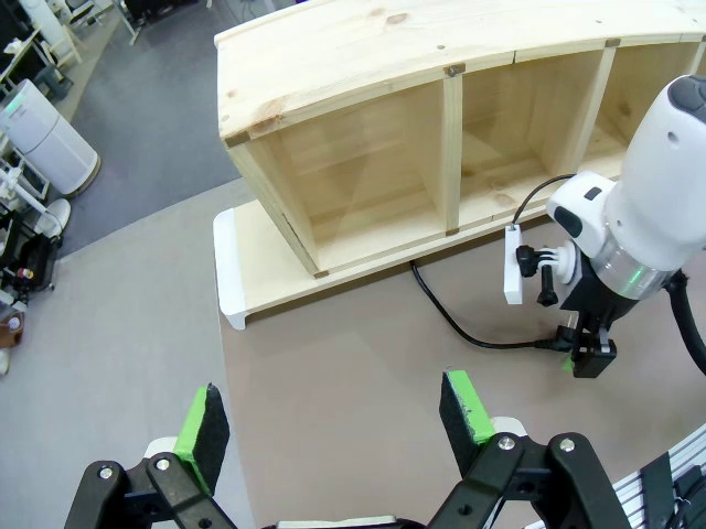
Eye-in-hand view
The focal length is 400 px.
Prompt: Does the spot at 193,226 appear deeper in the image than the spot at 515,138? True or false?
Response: true

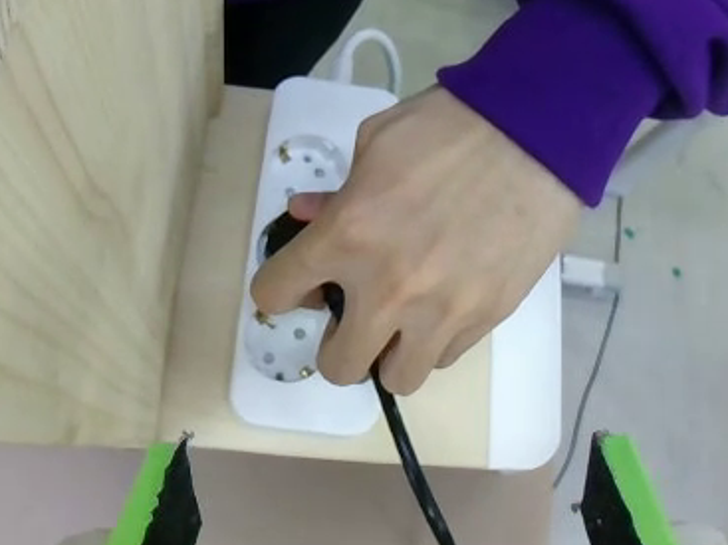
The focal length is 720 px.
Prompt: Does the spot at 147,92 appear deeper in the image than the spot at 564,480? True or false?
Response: false

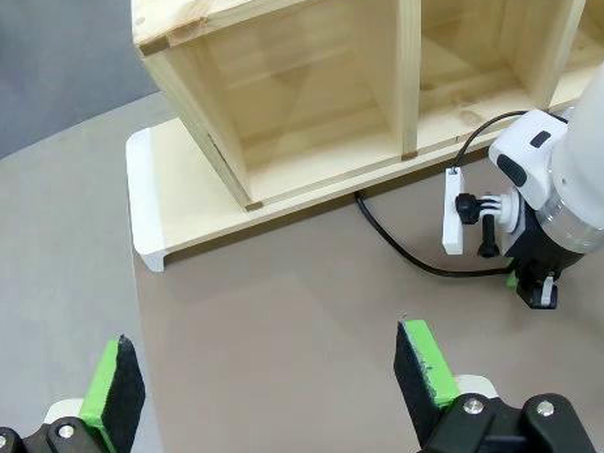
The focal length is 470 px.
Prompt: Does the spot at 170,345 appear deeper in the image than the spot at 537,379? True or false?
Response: true

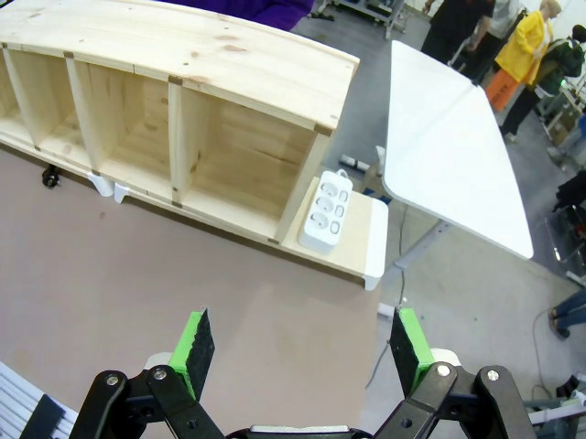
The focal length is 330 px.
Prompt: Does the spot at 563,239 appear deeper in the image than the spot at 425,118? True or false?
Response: true

